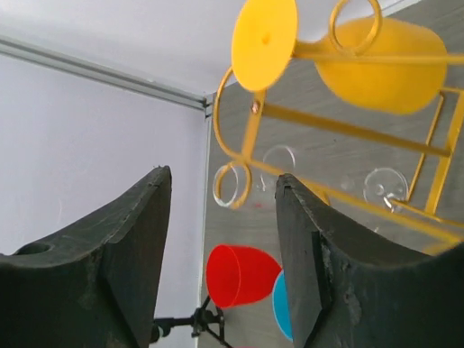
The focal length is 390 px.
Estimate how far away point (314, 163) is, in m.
0.663
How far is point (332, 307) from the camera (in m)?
0.066
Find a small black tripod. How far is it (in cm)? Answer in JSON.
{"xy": [204, 317], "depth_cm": 72.4}
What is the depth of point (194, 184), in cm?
98.4
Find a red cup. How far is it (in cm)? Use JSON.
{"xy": [241, 268], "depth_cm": 51.3}
